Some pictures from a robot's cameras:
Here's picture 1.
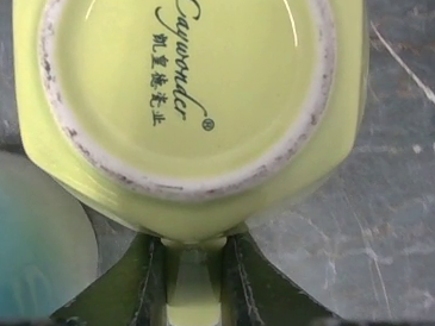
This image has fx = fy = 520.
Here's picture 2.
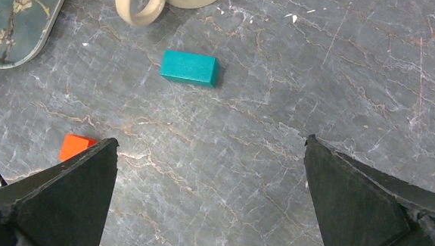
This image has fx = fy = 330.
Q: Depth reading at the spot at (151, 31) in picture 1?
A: 8.1 centimetres
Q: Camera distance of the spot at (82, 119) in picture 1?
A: 7.9 centimetres
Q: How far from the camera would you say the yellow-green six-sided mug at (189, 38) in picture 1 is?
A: 8.1 centimetres
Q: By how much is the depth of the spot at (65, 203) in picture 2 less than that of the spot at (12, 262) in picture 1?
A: 3.1 centimetres
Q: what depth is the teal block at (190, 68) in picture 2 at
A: 30.1 centimetres
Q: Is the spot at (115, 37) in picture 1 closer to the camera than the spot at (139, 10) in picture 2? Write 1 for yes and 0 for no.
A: 1
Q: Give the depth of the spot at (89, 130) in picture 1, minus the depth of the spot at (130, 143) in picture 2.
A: -24.8 centimetres
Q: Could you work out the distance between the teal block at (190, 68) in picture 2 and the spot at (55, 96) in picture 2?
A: 15.6 centimetres
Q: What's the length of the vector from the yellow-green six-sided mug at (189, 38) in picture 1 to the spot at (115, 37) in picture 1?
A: 1.2 centimetres
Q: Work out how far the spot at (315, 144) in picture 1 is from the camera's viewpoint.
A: 8.7 centimetres
